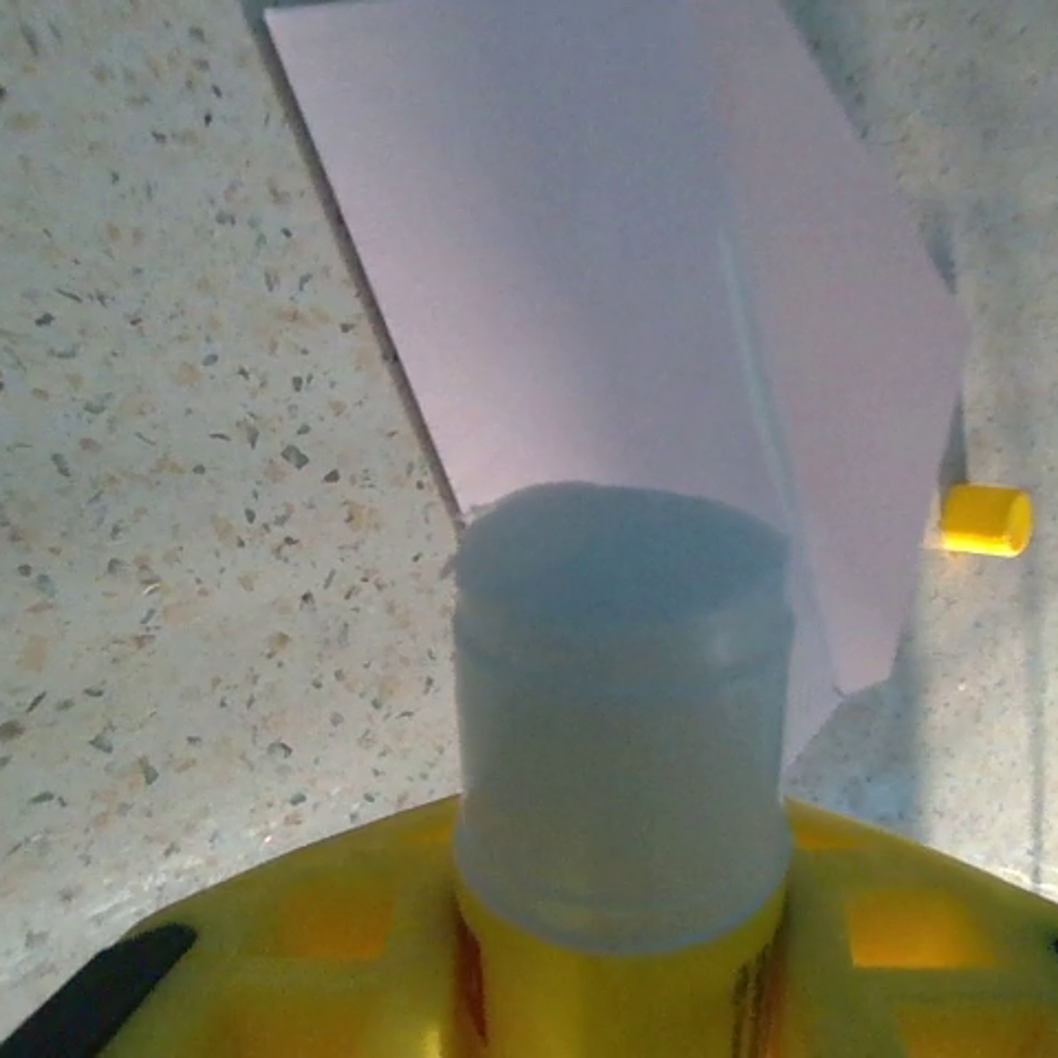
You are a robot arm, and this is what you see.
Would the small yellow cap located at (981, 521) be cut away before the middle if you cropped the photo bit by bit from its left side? no
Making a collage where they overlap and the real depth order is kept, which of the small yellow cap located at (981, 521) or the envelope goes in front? the envelope
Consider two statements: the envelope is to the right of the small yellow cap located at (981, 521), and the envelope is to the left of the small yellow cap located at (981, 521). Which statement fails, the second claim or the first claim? the first claim
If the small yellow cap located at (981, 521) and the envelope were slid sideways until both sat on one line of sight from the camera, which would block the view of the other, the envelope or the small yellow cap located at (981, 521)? the envelope
